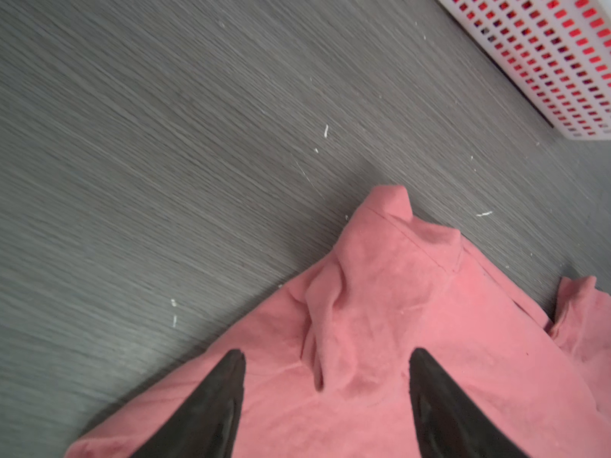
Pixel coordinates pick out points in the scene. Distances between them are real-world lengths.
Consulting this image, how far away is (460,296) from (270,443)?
18.8 centimetres

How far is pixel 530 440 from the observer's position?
0.25 m

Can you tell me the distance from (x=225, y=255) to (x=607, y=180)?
1.643 feet

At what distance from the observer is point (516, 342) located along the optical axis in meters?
0.24

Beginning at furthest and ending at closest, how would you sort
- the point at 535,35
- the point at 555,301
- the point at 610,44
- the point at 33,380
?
the point at 555,301 > the point at 535,35 > the point at 610,44 > the point at 33,380

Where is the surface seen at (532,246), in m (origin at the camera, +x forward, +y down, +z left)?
(0.272, 0.019, -0.257)

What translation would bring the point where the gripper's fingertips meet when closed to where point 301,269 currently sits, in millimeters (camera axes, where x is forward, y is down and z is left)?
(101, -19, 8)

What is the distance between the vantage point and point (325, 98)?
0.20 m

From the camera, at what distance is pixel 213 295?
17.9 centimetres

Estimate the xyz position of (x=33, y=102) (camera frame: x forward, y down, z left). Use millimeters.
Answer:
(154, -67, 153)

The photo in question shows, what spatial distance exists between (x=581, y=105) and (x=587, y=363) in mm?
277

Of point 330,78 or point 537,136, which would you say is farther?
point 537,136

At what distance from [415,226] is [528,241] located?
0.20 meters

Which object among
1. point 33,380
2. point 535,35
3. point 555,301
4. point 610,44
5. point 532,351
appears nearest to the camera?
point 33,380

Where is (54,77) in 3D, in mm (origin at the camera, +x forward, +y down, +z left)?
(157, -82, 145)

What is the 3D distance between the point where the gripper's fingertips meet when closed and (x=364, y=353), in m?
0.07

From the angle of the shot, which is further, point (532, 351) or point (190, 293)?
point (532, 351)

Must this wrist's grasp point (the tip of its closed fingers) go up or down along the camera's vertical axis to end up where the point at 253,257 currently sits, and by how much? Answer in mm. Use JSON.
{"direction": "up", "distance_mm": 29}

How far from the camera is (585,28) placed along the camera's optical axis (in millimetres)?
181

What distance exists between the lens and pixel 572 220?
0.30 metres

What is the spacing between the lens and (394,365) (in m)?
0.15

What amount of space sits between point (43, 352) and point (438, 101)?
13.35 inches

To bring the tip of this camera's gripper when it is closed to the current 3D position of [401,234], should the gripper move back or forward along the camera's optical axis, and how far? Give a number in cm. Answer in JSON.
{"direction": "forward", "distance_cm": 7.2}

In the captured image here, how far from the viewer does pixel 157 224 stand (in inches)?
6.69

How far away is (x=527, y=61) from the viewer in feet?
0.77

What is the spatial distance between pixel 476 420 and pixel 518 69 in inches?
12.91

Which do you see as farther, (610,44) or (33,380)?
(610,44)
